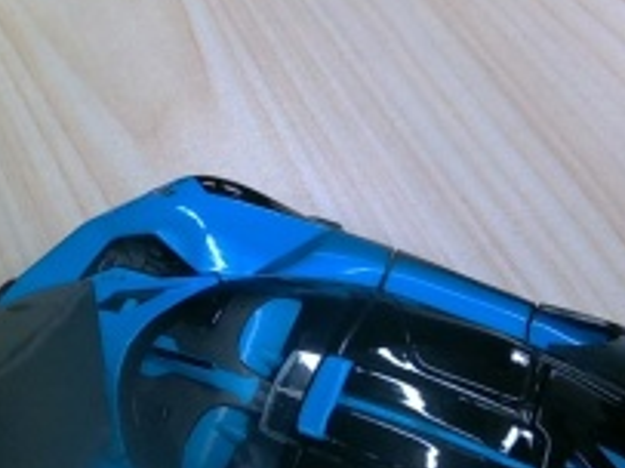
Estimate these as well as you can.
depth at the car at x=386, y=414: 3 in
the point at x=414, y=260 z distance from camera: 4 in
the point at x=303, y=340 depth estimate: 3 in
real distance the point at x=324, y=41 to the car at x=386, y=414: 5 in
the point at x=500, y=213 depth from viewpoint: 6 in
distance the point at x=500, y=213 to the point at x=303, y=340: 3 in
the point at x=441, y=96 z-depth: 6 in
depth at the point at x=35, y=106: 6 in
